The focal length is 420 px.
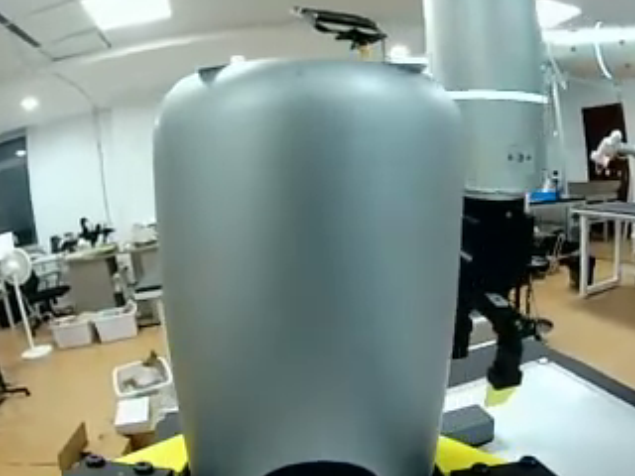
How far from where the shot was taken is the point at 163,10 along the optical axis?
9.005 feet

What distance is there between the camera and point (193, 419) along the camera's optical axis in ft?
0.240

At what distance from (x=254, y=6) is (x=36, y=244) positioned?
161.09 inches

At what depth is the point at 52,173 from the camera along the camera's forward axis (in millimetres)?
4669

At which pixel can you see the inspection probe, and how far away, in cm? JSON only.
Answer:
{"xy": [308, 316], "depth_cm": 6.3}

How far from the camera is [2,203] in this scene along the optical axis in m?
4.544

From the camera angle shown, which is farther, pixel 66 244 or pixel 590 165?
pixel 590 165

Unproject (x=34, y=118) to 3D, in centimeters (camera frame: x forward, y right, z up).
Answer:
(427.9, -353.3, 161.7)

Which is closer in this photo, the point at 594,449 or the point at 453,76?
the point at 453,76

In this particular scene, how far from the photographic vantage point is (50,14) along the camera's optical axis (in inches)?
88.27

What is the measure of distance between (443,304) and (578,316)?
3.211 meters

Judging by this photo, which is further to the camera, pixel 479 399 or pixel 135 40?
pixel 135 40

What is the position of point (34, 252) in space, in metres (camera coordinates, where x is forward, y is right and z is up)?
(4.626, -3.712, -0.099)

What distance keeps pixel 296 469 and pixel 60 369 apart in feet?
11.321

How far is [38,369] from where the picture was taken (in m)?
2.714

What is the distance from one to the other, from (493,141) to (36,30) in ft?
11.266

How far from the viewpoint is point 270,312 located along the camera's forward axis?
0.063 meters

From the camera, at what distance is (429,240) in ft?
0.222
